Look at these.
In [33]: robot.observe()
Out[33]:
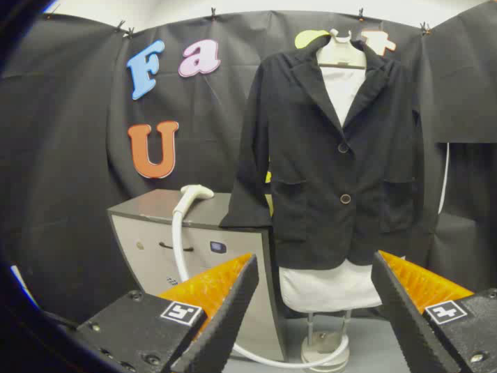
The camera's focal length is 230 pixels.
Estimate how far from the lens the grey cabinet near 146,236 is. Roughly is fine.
62 centimeters
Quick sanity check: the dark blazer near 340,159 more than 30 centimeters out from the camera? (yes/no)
yes
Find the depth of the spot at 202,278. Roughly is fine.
11 centimeters
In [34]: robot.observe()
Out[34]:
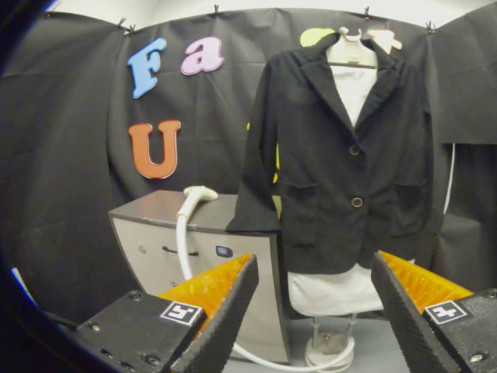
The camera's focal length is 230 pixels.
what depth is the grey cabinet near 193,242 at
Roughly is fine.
57 centimeters
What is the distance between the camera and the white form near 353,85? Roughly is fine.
43 centimeters
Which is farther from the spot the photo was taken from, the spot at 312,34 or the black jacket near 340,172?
the spot at 312,34
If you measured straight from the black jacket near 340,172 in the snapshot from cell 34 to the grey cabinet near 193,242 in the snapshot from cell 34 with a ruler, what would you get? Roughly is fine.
42 centimeters
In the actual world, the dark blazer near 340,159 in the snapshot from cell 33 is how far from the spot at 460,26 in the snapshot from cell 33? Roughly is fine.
96 centimeters
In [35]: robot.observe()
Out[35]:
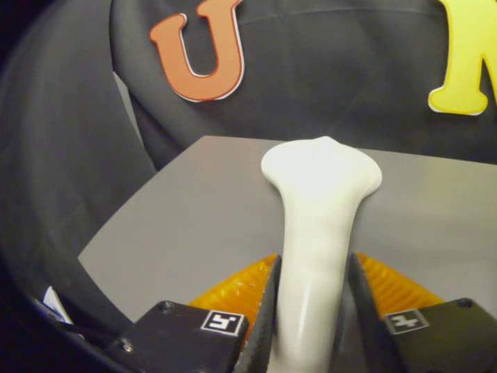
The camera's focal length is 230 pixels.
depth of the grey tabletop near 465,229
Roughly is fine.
10 centimeters
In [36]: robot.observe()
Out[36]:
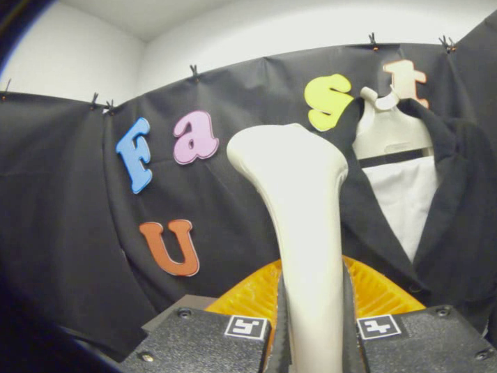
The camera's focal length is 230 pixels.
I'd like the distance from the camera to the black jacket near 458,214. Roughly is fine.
22 centimeters
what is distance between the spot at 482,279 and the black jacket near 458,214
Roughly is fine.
17 centimeters
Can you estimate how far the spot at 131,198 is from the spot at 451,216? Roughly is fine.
114 centimeters
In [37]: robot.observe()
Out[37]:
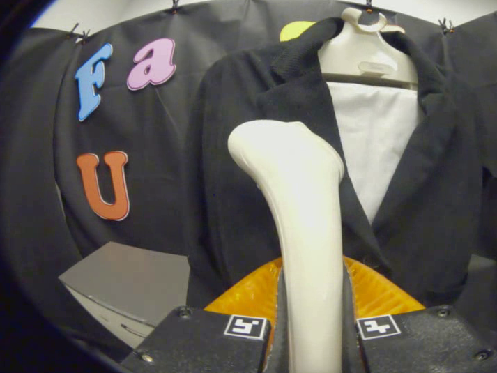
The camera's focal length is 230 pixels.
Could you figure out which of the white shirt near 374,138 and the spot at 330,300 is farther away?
the white shirt near 374,138
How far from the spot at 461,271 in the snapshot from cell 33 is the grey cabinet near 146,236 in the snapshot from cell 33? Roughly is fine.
133 centimeters
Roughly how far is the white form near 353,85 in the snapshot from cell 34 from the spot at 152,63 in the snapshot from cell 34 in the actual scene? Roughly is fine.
106 centimeters
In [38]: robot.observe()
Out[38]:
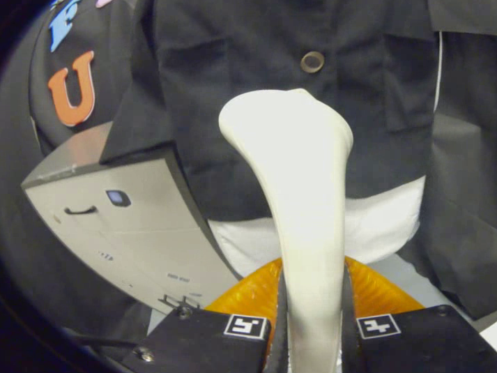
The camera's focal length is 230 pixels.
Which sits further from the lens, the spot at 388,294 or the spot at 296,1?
the spot at 296,1
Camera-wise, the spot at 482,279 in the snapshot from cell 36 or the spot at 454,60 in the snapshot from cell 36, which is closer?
the spot at 482,279 in the snapshot from cell 36
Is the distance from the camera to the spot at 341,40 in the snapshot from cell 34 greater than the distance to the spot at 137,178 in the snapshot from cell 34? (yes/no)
no
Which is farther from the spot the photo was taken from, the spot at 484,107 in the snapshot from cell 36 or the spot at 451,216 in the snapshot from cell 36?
the spot at 484,107 in the snapshot from cell 36
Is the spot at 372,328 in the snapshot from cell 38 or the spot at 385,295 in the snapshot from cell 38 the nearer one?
the spot at 372,328 in the snapshot from cell 38
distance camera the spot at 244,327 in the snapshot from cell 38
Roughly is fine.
7 centimeters
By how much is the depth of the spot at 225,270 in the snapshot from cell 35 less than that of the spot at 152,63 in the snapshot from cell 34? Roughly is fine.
81 centimeters
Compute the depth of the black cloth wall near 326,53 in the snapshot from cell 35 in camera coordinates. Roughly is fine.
31 centimeters
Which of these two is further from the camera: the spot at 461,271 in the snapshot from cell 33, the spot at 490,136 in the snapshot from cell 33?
the spot at 461,271 in the snapshot from cell 33
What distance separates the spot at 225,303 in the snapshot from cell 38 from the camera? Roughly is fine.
9 centimeters
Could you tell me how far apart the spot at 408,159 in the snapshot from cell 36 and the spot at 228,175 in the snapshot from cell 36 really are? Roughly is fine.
63 centimeters
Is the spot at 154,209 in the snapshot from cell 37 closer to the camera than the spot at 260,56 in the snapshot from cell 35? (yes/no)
no
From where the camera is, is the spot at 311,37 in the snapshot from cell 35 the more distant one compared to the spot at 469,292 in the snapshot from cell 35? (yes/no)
yes
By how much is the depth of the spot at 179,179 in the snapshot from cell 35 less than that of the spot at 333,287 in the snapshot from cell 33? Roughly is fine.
26 centimeters
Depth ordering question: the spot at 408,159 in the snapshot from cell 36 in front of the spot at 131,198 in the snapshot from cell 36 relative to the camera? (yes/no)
yes
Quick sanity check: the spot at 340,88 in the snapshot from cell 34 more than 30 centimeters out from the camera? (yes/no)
yes
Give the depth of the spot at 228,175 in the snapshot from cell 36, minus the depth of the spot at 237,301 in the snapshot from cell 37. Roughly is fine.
73 centimeters
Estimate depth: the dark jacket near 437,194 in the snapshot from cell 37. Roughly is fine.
19 centimeters
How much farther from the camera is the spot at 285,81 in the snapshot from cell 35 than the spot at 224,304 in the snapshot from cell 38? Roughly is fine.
29 centimeters
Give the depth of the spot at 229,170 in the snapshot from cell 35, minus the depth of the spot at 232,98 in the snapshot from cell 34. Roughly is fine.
-69 centimeters
